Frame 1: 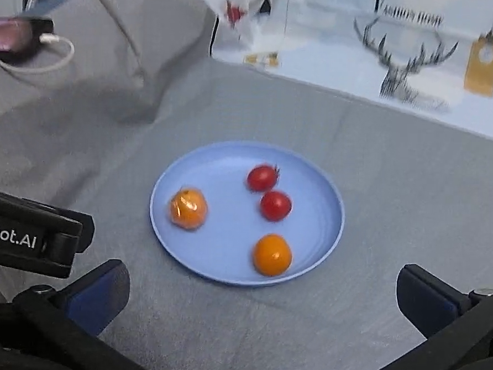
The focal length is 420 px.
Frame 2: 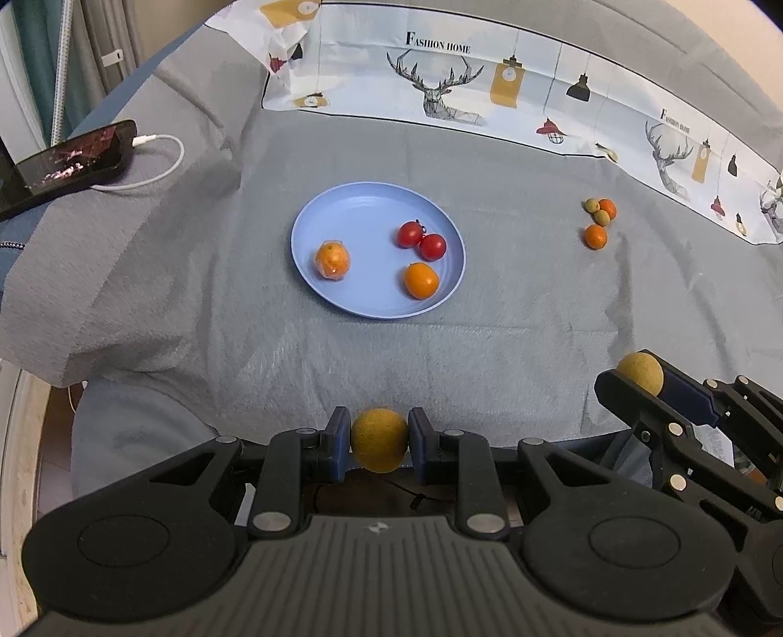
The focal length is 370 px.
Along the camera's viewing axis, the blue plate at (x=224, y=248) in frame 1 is 39 cm out.
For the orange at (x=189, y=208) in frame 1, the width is 4 cm.
